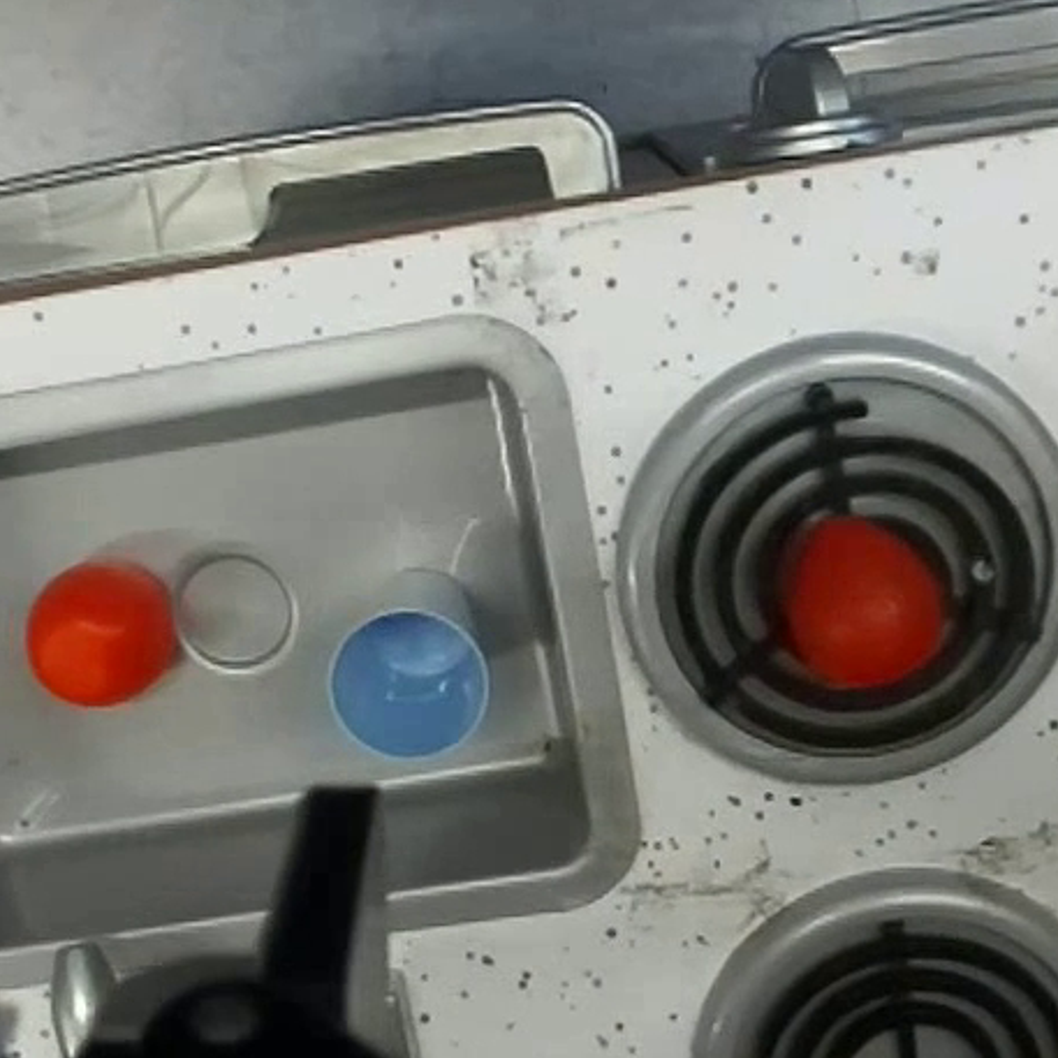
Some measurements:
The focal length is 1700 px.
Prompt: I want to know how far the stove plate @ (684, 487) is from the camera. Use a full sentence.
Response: The depth of the stove plate @ (684, 487) is 47.5 cm.

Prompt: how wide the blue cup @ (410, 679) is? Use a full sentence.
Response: The real width of the blue cup @ (410, 679) is roughly 4.6 cm.

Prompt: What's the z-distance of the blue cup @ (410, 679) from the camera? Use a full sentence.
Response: Measured from the camera, the blue cup @ (410, 679) is 49.9 cm away.

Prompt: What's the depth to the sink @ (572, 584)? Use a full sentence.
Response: The distance between the lens and the sink @ (572, 584) is 49.4 cm.

